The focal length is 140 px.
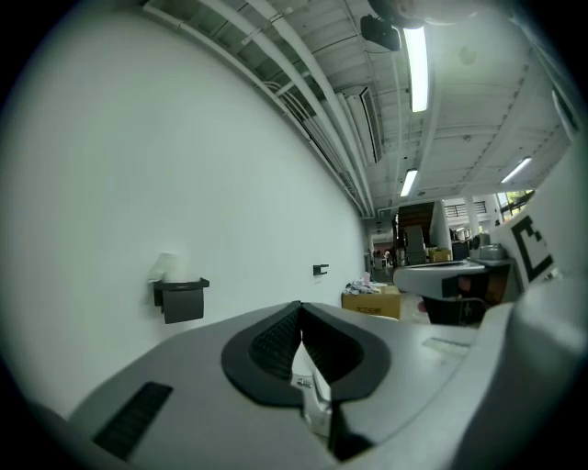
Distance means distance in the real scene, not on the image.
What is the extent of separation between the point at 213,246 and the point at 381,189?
3.593m

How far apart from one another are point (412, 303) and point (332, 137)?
133.89 inches

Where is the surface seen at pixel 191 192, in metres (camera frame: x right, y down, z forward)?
(-0.423, -0.170, 0.475)

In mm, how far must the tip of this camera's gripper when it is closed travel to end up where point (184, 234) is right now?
540

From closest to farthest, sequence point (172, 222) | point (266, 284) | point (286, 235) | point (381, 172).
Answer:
1. point (172, 222)
2. point (266, 284)
3. point (286, 235)
4. point (381, 172)

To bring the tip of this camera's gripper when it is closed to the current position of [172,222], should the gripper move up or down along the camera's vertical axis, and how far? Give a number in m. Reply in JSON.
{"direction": "up", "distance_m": 0.095}

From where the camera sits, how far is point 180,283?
356 mm

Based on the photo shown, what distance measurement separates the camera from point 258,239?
0.758 metres

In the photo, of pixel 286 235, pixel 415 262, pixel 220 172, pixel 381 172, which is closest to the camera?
pixel 220 172

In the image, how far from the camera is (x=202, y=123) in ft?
1.663

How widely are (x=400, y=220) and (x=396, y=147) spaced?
2.456m

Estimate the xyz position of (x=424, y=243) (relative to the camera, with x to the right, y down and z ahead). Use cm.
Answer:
(344.9, 26.2, 295.3)

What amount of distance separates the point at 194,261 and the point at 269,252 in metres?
0.425

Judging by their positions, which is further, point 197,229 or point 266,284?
point 266,284

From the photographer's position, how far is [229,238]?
60.4 cm

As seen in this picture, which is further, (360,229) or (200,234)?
(360,229)

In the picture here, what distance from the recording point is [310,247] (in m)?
1.232

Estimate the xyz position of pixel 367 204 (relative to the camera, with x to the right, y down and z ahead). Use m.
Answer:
(1.811, -0.759, 3.268)

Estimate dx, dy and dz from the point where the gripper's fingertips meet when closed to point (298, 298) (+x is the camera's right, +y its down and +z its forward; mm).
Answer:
(10, 435, 878)

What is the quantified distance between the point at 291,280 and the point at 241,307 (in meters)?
0.427

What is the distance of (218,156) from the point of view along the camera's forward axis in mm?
586

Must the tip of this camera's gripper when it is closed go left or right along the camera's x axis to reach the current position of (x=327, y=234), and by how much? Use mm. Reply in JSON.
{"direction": "right", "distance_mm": 367}

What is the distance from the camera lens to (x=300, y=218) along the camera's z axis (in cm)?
116.3

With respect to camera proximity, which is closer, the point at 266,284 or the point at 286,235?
the point at 266,284

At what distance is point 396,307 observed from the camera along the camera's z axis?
141.7cm

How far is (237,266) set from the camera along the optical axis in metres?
0.620

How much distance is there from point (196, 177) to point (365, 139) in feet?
6.406
